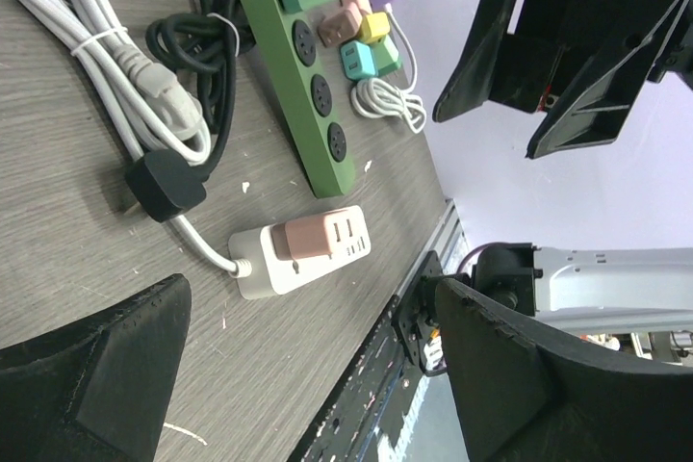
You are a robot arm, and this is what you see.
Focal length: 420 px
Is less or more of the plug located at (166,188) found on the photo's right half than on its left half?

less

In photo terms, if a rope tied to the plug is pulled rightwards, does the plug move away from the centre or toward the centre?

toward the centre

